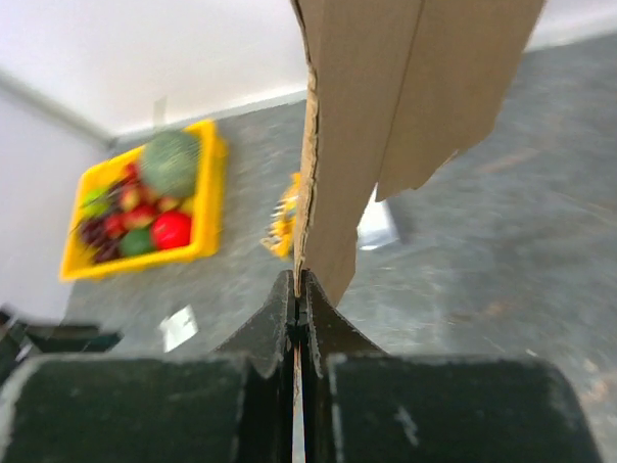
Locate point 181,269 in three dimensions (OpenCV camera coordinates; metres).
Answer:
(-0.225, 0.067, 0.704)

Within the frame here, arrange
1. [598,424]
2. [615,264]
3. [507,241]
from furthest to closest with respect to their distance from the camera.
[507,241]
[615,264]
[598,424]

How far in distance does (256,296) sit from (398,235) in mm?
232

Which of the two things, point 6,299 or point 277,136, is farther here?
point 6,299

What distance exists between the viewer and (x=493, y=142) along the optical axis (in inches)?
19.58

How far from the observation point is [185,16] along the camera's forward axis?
1.932 feet

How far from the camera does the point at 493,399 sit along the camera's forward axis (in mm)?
32

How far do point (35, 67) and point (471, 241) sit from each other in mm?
857

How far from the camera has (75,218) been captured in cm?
82.0

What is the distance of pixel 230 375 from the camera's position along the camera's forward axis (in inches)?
1.55

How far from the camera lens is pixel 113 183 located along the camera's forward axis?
785mm

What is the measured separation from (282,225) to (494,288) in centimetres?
28.9

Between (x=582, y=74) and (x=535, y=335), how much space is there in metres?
0.312

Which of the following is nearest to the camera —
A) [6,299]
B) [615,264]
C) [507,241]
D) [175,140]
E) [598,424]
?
[598,424]

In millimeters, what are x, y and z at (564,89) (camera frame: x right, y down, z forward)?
(305, -169, 475)

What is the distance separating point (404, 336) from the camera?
18.80 inches

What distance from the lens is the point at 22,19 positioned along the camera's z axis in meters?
0.647

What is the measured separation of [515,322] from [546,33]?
37.0 cm

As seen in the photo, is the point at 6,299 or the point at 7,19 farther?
the point at 6,299

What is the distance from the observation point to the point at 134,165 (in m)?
0.741

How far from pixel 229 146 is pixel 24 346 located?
451 millimetres

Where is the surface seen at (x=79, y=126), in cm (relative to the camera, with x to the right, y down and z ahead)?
(-54.7, -25.1, 93.6)

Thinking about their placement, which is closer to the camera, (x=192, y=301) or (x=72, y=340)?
(x=72, y=340)
